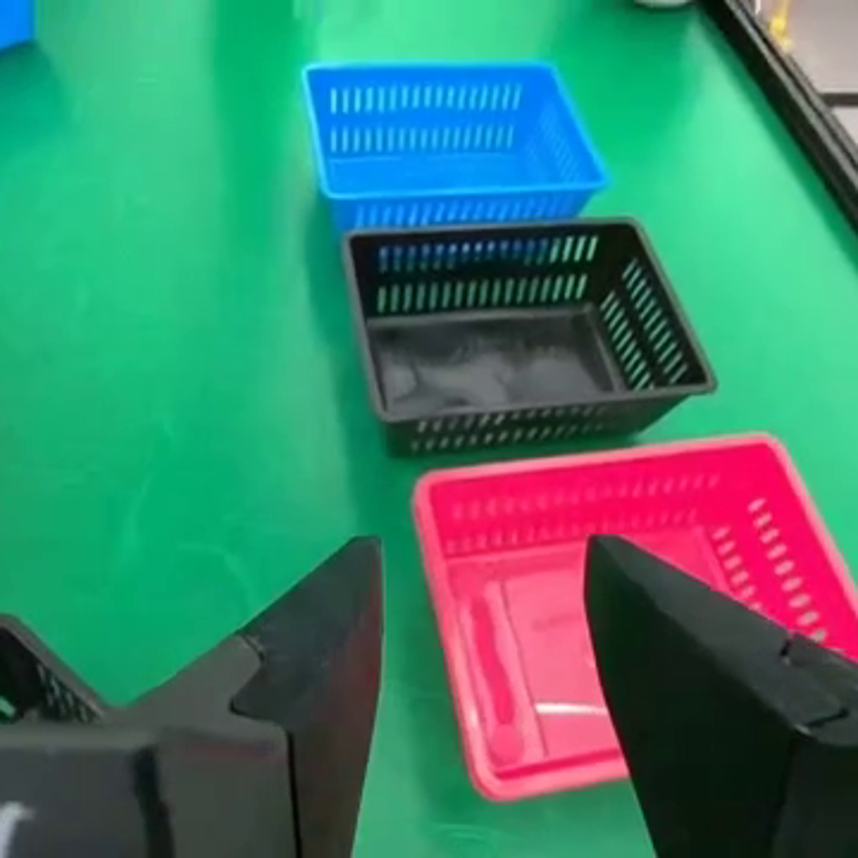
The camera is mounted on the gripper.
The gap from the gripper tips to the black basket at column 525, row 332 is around three hundred six millimetres.
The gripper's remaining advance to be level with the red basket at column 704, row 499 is one hundred ninety-six millimetres.
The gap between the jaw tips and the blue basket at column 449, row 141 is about four hundred eleven millimetres.
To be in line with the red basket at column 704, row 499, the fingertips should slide one hundred twelve millimetres right.
